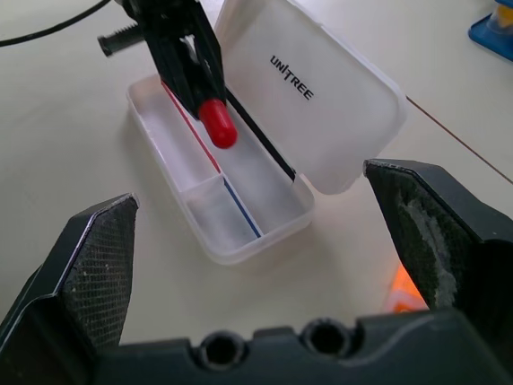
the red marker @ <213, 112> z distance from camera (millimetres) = 216
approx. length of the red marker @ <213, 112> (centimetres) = 3
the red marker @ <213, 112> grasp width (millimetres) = 16
